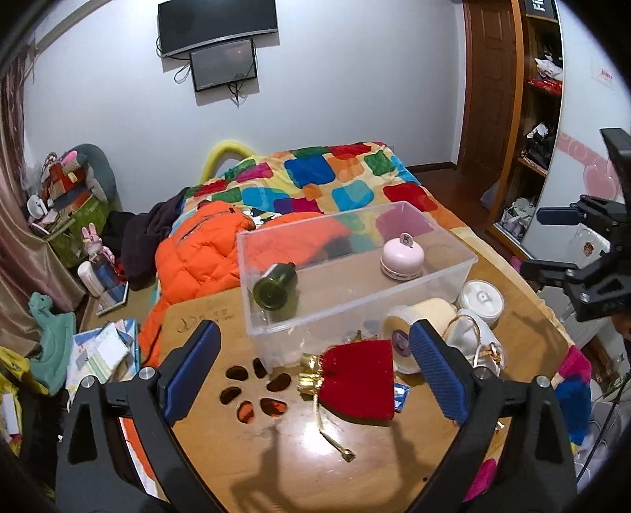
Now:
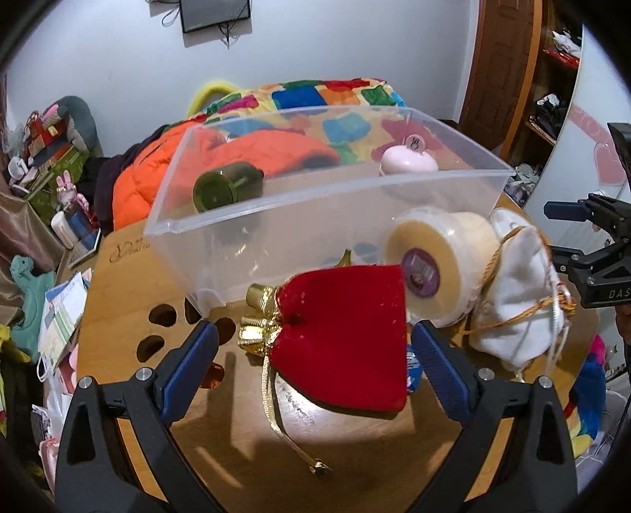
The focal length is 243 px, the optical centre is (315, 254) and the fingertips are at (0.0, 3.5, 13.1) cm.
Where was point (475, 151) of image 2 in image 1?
[450, 242]
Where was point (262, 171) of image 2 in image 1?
[294, 264]
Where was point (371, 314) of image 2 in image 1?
[374, 368]
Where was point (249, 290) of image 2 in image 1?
[302, 357]
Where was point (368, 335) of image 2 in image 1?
[372, 379]
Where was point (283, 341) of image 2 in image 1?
[325, 385]
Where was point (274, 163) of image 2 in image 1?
[301, 254]
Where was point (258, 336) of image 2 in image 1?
[310, 383]
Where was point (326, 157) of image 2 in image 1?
[339, 239]
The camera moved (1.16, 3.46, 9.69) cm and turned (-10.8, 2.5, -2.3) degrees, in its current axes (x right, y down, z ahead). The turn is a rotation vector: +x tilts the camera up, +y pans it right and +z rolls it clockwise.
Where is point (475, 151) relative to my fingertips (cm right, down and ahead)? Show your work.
In image 1: (450, 242)
Lens distortion: too large to triangulate
Depth ≈ 17.6 cm
Right of the camera ≈ 15.0 cm
Down from the camera ≈ -9.7 cm
From the fingertips = (right, down, depth) - fingertips = (15.0, -9.7, 17.6) - (0.0, 3.5, 13.1) = (15.0, -13.2, 4.5) cm
Between the fingers? no
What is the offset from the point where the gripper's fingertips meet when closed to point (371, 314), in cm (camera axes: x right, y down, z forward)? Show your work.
In image 1: (374, 368)
Lens distortion: too large to triangulate
Depth ≈ 11.5 cm
Right of the camera ≈ 2.8 cm
Down from the camera ≈ 2.9 cm
From the fingertips = (right, down, depth) - fingertips = (2.8, 2.9, 11.5) - (0.0, 3.5, 13.1) = (2.8, -0.6, -1.6) cm
Between the fingers? maybe
